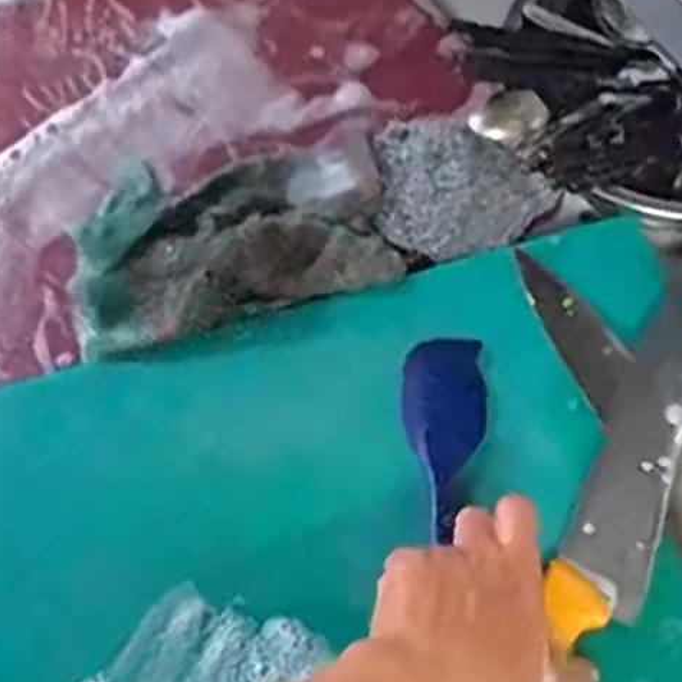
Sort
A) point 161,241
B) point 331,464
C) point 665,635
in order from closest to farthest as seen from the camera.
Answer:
point 665,635 < point 331,464 < point 161,241

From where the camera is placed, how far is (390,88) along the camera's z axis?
0.719 meters

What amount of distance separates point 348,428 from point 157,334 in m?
0.135

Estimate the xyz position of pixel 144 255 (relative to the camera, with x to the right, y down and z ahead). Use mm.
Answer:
(-123, -54, 613)

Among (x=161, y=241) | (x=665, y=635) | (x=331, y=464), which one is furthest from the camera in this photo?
(x=161, y=241)

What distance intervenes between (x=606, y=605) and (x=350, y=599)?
138 millimetres

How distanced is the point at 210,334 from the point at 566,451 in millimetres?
228

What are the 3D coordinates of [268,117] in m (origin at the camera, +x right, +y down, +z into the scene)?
(-0.054, -0.166, 0.722)

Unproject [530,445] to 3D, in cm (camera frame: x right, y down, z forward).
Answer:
(11.2, 6.2, 56.1)

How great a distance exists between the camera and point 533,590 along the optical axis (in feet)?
1.489

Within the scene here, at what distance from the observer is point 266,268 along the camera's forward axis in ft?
1.999

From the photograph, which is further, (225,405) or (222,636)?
(225,405)

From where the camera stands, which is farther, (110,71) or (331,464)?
(110,71)

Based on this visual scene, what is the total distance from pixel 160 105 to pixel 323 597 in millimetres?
398

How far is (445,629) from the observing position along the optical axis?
430 millimetres

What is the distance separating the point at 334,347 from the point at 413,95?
232mm

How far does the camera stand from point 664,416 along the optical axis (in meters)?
0.561

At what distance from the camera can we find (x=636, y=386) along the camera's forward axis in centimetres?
57.4

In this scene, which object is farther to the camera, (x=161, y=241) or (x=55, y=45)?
(x=55, y=45)

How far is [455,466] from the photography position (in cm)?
55.4

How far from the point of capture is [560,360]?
0.589 metres

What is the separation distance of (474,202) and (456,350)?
0.368ft

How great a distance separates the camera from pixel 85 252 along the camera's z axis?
25.26 inches
